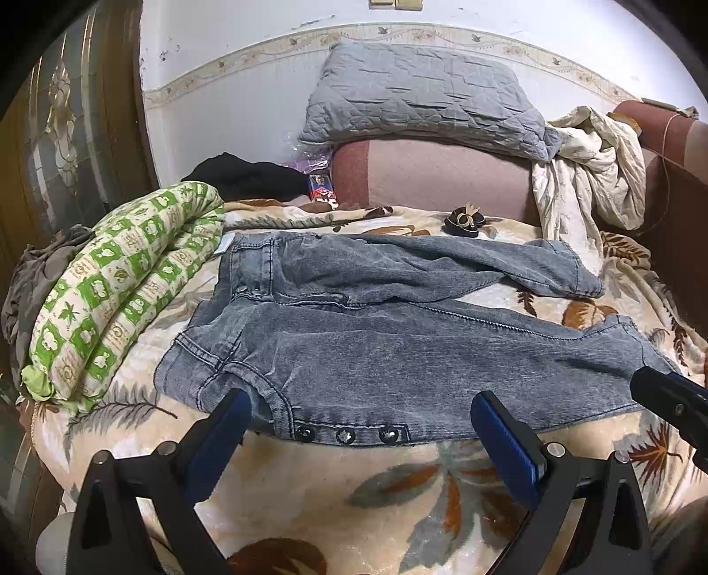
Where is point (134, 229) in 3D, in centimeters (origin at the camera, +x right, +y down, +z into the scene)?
(-31.9, -11.7, 27.6)

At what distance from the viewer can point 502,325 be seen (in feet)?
0.960

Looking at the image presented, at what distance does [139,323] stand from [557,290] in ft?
1.994

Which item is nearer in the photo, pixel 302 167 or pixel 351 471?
pixel 351 471

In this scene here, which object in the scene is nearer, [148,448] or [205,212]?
[148,448]

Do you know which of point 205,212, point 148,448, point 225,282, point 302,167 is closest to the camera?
point 148,448

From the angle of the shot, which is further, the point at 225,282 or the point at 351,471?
the point at 225,282

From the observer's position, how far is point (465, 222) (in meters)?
0.469

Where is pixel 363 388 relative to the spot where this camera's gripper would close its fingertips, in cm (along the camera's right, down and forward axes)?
(0.4, 3.3, 10.1)

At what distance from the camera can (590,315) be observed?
1.005 feet

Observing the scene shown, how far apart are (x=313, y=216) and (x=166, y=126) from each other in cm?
98.0

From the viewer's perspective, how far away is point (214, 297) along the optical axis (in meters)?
0.338

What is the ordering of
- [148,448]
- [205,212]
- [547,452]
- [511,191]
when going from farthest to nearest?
[511,191] → [205,212] → [148,448] → [547,452]

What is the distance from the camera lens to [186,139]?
31.36 inches

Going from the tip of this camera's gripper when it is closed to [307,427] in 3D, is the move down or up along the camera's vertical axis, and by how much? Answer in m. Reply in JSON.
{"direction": "down", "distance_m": 0.055}

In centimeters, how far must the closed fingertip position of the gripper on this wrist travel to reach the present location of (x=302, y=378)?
10.8

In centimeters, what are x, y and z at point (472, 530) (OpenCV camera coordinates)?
(8.3, 16.0, 13.6)

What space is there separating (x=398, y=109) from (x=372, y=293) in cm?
47.2

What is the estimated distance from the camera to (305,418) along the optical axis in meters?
0.195

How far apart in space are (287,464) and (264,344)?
0.116 meters

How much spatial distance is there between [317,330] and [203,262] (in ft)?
0.998

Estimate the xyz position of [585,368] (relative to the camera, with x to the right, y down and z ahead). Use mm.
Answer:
(250, 63, 216)

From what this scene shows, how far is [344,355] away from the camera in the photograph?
0.827 ft

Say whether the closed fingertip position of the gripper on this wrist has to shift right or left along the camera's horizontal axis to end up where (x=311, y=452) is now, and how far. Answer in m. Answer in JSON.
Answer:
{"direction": "left", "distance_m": 0.037}

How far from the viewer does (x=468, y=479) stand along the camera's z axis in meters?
0.169

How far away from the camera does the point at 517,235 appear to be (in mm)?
488

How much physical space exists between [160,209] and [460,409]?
476 mm
